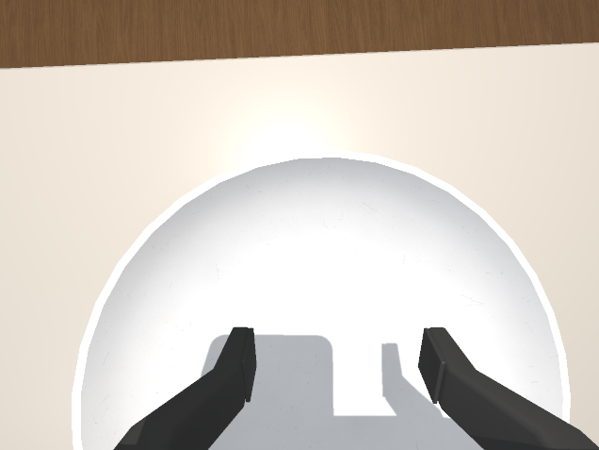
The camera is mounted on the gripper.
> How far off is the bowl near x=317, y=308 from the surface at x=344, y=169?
Roughly 7.2 centimetres.
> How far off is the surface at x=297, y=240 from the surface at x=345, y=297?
Roughly 3.8 centimetres.
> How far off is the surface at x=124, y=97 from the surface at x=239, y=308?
Roughly 12.5 centimetres.
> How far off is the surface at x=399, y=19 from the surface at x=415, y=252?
Roughly 115.7 centimetres.
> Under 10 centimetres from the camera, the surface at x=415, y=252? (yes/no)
no
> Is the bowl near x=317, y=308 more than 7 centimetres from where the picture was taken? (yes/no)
yes
